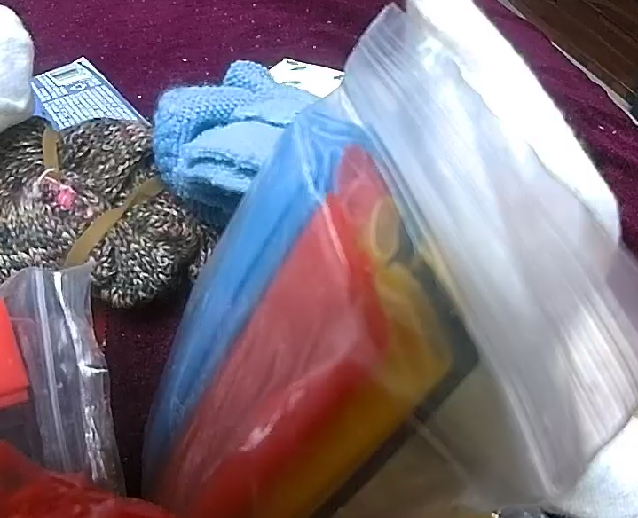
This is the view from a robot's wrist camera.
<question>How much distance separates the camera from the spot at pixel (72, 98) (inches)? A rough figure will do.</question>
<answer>Its depth is about 8in.</answer>
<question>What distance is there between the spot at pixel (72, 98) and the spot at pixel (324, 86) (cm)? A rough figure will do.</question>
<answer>It's about 10cm.</answer>
